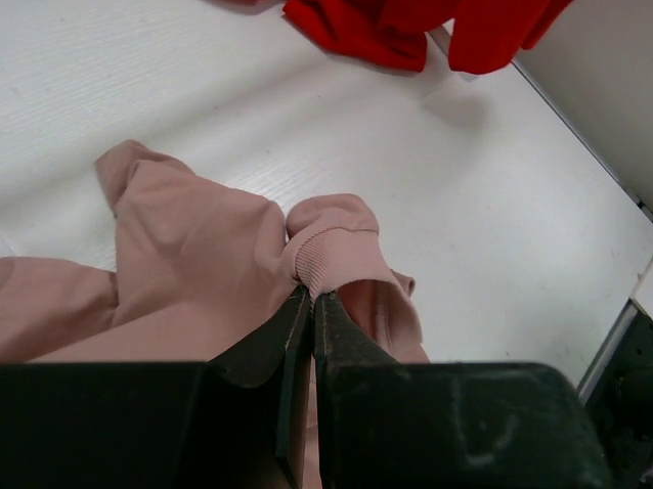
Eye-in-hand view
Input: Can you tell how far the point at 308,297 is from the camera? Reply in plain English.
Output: The depth is 0.137 m.
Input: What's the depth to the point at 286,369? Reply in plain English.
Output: Around 0.079 m.
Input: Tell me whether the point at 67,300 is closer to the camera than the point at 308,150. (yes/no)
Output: yes
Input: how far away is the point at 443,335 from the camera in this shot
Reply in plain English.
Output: Estimated at 0.347 m.
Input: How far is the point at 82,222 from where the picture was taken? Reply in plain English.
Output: Maybe 0.283 m.
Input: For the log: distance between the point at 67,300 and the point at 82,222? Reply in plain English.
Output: That's roughly 0.062 m.
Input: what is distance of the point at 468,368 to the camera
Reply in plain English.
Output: I'd say 0.033 m.
